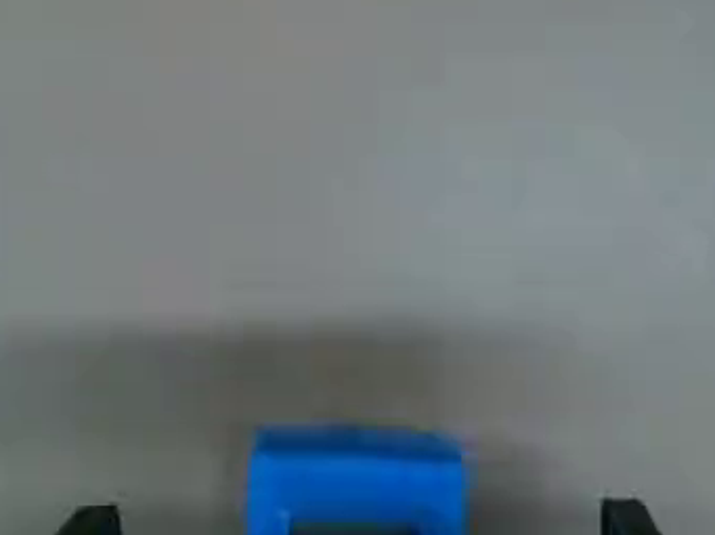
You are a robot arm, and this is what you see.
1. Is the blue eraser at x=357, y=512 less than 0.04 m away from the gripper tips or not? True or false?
true
